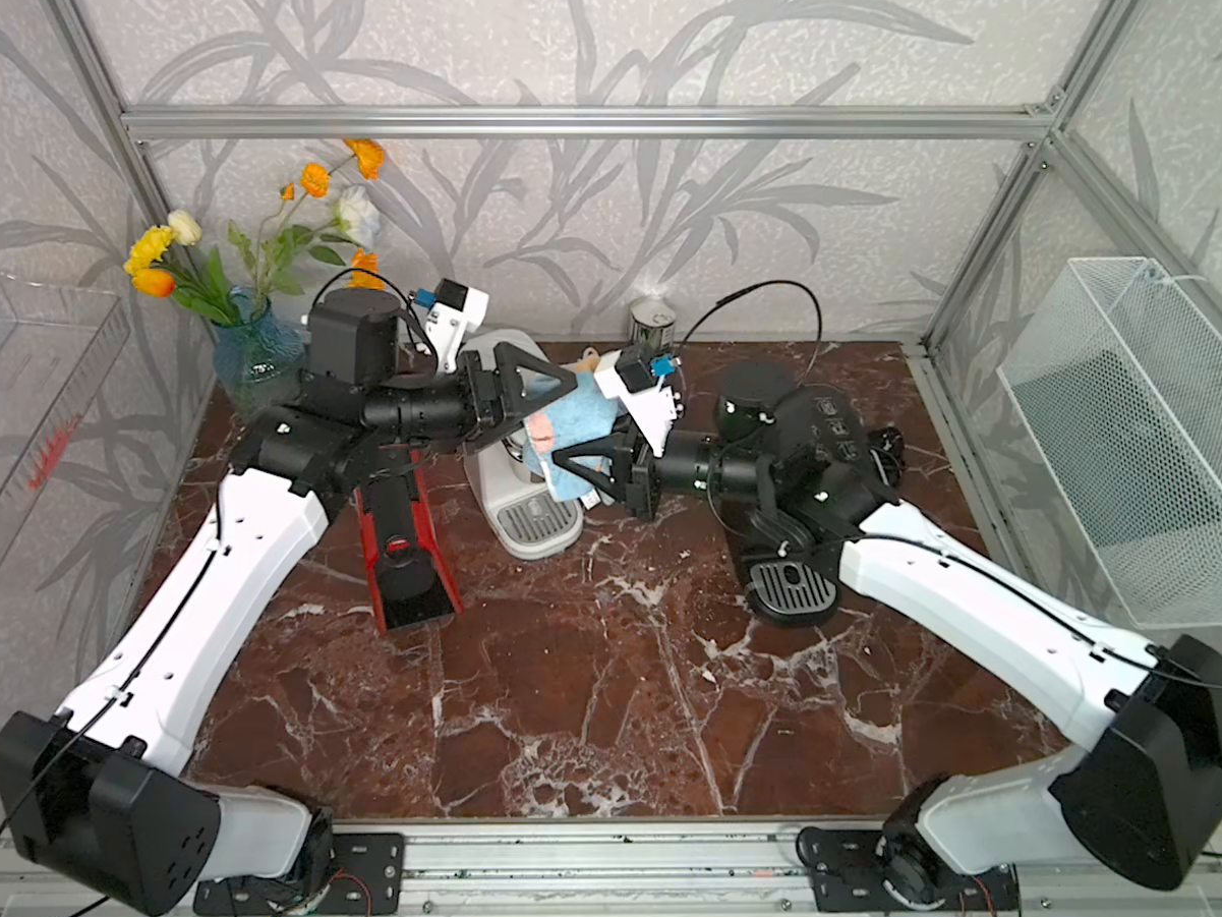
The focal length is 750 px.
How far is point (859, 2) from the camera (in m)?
0.874
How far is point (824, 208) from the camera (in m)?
1.097
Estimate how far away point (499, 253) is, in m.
1.157
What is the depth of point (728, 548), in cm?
98.9
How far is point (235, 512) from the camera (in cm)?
48.9
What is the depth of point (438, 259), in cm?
115.7
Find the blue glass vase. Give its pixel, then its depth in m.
(248, 353), 1.051 m
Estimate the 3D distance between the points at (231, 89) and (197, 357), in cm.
45.0
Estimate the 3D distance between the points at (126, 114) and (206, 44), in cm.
14.2
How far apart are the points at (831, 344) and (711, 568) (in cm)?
48.3
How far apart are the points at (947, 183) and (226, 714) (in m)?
1.169
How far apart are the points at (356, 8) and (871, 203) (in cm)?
74.5
